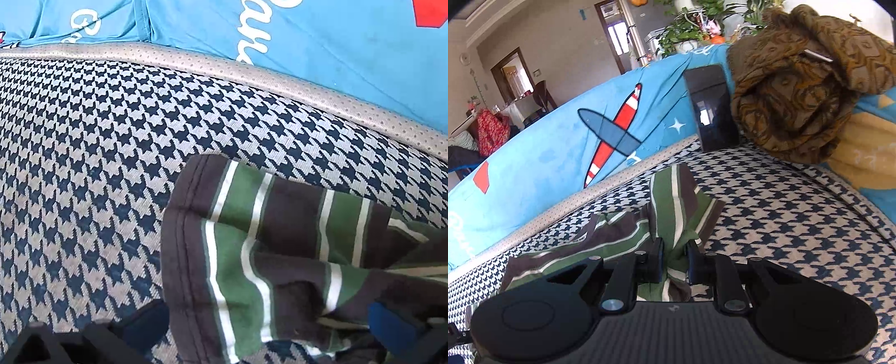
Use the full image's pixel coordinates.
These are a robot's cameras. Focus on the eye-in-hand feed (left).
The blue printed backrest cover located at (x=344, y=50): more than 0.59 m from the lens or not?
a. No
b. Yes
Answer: a
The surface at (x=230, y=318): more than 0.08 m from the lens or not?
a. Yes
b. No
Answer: a
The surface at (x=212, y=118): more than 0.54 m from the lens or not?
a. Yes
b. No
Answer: b
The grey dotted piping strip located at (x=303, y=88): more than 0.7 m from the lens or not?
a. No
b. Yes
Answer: a
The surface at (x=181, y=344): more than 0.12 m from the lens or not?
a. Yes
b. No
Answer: a
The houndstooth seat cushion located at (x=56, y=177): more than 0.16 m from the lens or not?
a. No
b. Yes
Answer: b
